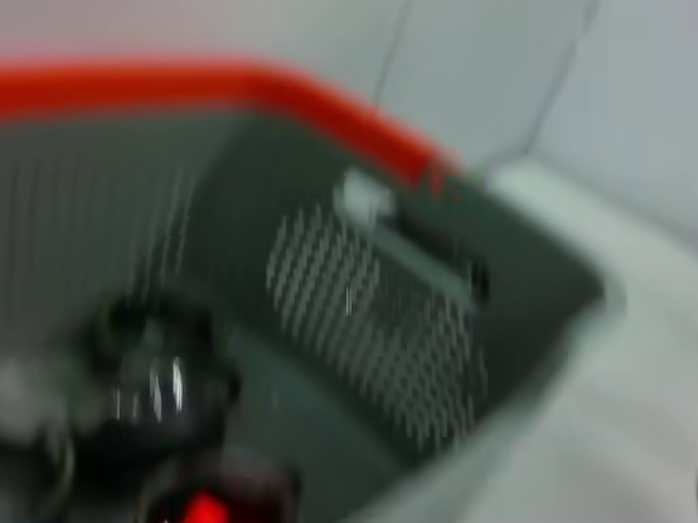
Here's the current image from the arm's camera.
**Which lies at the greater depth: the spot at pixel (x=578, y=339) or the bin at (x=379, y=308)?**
The bin at (x=379, y=308).

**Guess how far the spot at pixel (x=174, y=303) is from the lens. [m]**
0.481 m.

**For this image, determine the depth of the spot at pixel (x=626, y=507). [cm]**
50.4 cm.

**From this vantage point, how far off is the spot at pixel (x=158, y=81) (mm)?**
390 mm.

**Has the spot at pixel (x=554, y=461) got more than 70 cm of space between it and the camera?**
No.

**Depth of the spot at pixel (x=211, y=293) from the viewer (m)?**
0.498 m.

